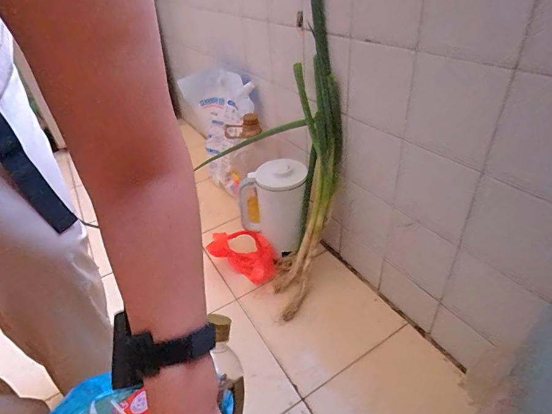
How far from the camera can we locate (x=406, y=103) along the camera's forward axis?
0.650m

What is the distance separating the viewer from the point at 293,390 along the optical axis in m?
0.718

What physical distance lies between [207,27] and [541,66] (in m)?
1.060

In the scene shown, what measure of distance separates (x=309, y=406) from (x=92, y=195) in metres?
0.611

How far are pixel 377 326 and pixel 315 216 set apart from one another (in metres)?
0.304

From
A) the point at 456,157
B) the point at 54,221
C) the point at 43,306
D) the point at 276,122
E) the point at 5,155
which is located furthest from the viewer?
the point at 276,122

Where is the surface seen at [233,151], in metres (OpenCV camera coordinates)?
(-0.125, -0.162, 1.015)

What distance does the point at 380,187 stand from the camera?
74.9 centimetres

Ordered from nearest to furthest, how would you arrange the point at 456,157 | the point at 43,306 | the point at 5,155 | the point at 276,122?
the point at 5,155 → the point at 43,306 → the point at 456,157 → the point at 276,122

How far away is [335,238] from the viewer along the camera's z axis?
1012 millimetres

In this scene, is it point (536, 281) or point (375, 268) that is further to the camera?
point (375, 268)

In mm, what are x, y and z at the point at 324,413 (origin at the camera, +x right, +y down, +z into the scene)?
(95, 405, 679)

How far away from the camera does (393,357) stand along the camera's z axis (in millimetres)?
759

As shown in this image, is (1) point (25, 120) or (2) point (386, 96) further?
(2) point (386, 96)

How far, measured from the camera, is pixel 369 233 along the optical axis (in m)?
0.848

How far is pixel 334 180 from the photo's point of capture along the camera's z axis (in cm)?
84.4

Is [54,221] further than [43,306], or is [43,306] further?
[43,306]

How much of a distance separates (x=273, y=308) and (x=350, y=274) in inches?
9.23

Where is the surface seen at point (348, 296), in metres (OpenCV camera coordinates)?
(0.185, 0.227, 0.884)

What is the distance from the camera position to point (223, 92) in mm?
1304

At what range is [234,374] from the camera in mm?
414

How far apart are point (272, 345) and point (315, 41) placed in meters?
0.690

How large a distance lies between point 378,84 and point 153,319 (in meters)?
0.596
